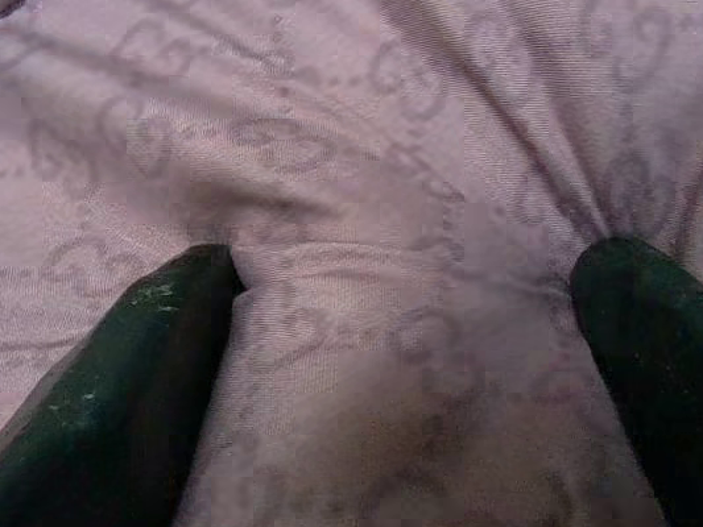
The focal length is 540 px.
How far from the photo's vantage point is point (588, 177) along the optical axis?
9.1cm

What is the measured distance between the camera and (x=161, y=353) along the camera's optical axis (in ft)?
0.226

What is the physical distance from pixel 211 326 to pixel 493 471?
0.151 feet

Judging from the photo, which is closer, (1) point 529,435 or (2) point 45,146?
(1) point 529,435

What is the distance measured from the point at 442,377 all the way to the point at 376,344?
1.1 centimetres

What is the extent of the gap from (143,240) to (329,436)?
0.053 metres

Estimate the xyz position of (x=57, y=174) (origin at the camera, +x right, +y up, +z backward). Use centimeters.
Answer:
(-5.4, 1.6, -10.1)

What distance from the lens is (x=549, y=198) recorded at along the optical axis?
0.093m

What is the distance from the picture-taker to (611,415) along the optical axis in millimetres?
82

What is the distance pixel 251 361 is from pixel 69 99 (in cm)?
5.9

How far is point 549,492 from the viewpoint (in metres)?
0.075

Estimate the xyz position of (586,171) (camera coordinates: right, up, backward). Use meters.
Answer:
(0.041, 0.016, -0.090)

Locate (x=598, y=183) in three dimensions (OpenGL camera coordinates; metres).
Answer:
(0.043, 0.014, -0.091)

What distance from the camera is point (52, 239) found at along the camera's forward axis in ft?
0.328

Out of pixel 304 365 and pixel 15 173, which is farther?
pixel 15 173

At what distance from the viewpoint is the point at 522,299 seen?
9.2cm

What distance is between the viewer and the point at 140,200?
100 mm

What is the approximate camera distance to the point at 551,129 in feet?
0.287

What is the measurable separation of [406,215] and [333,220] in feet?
0.041

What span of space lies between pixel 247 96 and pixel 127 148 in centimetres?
2.3
